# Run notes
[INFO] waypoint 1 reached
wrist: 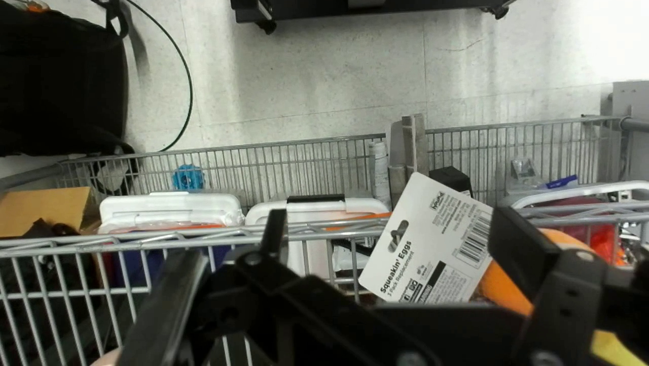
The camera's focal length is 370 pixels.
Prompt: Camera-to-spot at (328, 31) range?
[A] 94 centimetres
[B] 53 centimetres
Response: A

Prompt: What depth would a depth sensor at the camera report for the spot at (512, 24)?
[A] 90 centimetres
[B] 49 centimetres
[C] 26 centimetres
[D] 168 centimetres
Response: A

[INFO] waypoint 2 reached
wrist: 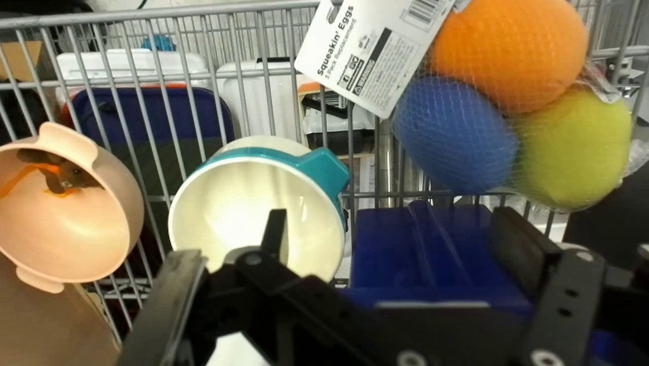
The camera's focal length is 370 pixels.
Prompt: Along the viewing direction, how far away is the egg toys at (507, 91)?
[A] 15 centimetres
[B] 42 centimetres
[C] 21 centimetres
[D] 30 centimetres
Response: C

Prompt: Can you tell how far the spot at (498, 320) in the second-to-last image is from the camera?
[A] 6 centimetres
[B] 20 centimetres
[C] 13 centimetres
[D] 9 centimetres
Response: D

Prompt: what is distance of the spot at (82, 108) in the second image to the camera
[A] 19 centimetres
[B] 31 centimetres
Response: B

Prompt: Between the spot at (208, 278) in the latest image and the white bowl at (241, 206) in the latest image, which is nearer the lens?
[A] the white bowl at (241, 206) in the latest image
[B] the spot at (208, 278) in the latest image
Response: B

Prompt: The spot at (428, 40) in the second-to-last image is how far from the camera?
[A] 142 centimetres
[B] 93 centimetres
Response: B

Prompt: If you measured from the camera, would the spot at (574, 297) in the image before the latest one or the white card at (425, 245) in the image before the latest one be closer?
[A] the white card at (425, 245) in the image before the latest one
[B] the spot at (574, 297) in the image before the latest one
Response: B

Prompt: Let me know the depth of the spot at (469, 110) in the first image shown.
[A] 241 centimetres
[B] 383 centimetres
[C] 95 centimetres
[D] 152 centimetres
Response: C

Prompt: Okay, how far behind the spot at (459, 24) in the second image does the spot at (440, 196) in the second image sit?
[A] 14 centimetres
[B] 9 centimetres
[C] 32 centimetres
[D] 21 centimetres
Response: B

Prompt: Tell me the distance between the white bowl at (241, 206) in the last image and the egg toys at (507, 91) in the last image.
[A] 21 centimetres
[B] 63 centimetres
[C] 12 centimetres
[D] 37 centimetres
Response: A

